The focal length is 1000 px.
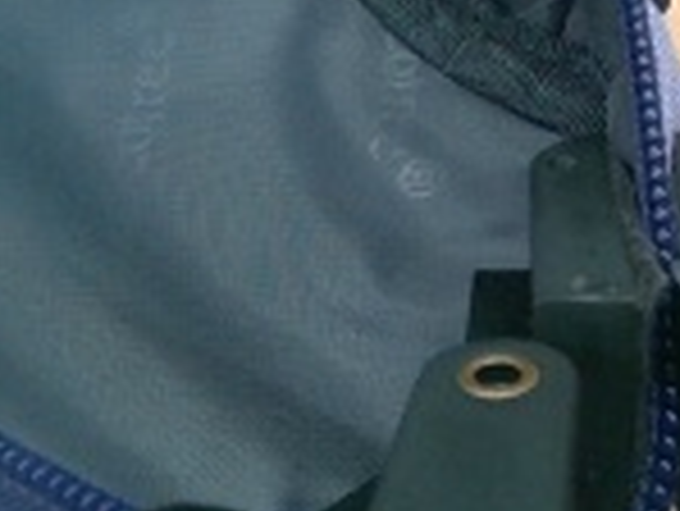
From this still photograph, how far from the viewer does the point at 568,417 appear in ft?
0.218

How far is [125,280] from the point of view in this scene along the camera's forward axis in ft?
0.617

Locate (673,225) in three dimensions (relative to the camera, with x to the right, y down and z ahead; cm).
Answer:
(3.0, -0.2, 8.5)

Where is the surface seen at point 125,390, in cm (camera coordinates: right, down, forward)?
(-3.4, 2.2, 17.9)

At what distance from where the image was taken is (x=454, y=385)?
7.1 cm

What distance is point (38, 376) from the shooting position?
183 mm

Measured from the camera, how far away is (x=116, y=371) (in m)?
0.181

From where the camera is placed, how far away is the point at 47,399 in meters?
0.180

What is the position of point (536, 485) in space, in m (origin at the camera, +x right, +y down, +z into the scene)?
(0.012, 0.014, 0.061)

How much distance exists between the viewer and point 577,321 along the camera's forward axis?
0.252ft

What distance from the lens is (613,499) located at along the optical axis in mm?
78

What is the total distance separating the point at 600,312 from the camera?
0.076m
